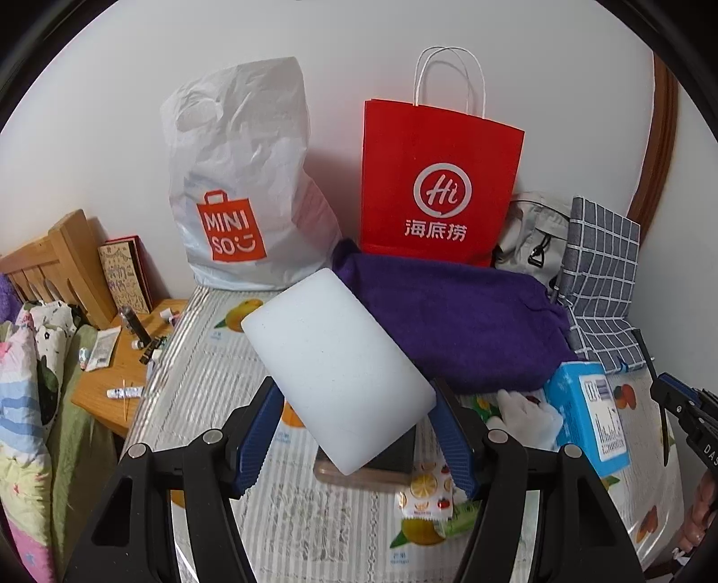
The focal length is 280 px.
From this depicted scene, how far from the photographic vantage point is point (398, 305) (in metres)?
0.40

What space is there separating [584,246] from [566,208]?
8.0 centimetres

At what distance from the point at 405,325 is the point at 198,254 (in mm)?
316

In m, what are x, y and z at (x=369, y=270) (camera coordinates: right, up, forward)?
(0.024, 0.065, 0.427)

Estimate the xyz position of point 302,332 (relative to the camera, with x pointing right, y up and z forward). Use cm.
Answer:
(-2.1, -0.8, 10.9)

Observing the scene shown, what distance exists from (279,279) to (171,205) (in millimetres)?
209

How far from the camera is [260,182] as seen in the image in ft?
0.88

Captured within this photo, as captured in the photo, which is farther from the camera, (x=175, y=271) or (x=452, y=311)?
(x=175, y=271)

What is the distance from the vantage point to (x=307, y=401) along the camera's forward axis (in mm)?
99

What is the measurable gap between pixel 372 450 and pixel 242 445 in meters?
0.05

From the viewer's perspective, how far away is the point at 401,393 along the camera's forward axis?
0.325 feet

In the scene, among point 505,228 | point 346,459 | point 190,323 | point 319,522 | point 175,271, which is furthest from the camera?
point 175,271

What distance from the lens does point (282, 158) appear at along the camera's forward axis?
0.26 meters

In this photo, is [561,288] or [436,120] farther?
[561,288]

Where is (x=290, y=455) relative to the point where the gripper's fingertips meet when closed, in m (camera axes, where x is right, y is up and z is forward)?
(-0.066, -0.112, 0.121)

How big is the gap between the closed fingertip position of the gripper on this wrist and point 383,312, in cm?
26.5

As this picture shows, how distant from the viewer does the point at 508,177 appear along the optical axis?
1.058ft

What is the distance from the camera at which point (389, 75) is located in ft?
1.05

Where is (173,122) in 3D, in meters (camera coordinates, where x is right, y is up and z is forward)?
(-0.208, 0.219, 0.210)

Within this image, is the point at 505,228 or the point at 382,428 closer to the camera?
the point at 382,428

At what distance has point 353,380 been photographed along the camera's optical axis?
10.1 cm

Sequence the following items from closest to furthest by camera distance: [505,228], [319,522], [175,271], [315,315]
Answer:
[315,315] → [319,522] → [505,228] → [175,271]

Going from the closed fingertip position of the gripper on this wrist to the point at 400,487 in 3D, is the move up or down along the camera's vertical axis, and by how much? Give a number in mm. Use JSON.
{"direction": "down", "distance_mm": 110}

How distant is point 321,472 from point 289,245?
0.864 ft

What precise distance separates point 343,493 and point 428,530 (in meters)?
0.09

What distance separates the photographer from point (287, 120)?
0.772 ft

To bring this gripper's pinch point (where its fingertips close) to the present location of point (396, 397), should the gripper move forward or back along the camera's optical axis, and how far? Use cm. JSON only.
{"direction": "back", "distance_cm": 3.2}
